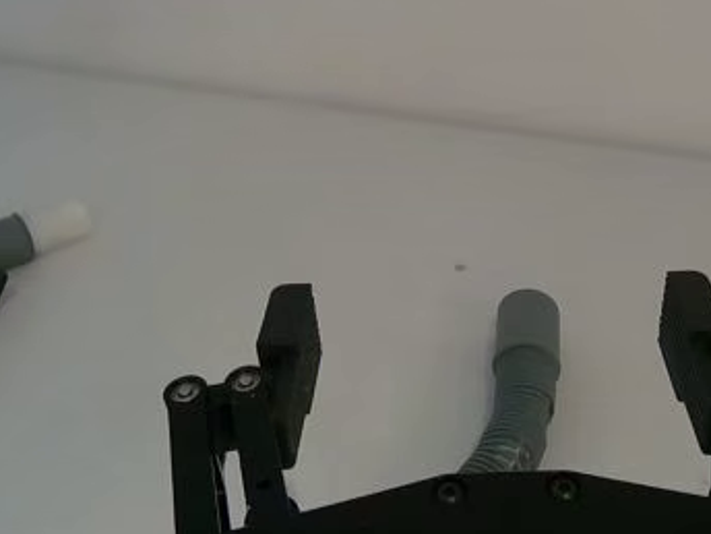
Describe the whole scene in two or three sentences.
A black two-jawed gripper is open over a plain, pale surface. A grey ribbed hose with a smooth end lies between its jaws, and at the left edge there is part of a grey tube-like object with a whitish end. A faint dark line runs across the upper part of the view.
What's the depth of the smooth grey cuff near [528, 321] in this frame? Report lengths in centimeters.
Around 32.2 centimeters
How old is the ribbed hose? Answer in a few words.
Can't tell from the photo.
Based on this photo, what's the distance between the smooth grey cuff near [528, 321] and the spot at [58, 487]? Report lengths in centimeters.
Around 18.1 centimeters
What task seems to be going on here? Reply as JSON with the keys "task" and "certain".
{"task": "possibly picking up or handling a grey hose with a gripper", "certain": false}
